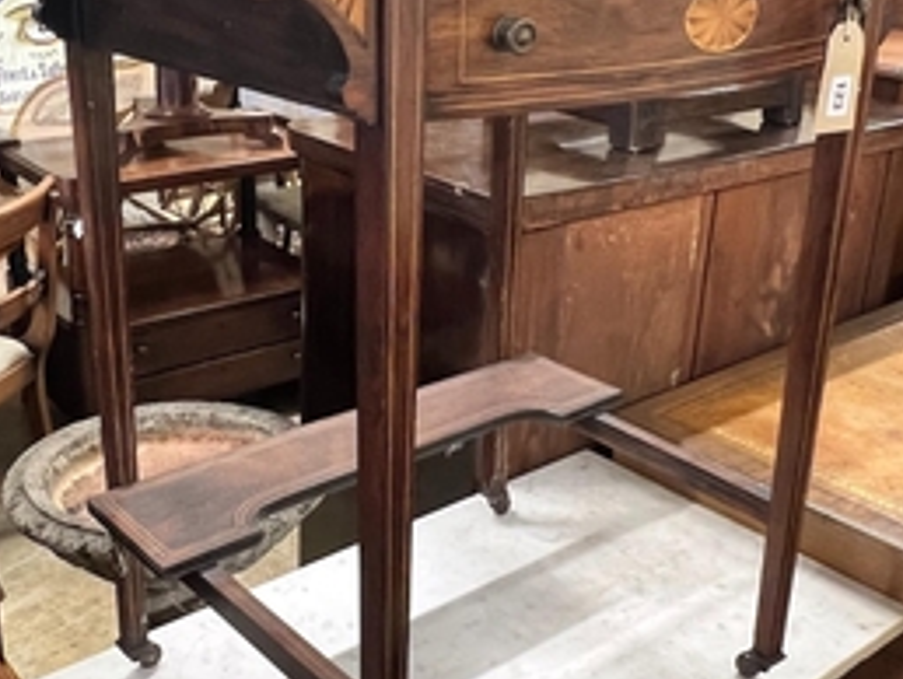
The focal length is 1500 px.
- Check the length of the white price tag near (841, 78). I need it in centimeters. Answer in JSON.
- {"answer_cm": 9.2}
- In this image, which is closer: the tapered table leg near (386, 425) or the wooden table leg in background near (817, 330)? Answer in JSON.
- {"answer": "tapered table leg"}
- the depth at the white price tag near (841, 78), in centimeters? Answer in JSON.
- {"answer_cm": 117.3}
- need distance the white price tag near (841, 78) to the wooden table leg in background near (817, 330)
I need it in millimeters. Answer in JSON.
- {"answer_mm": 228}
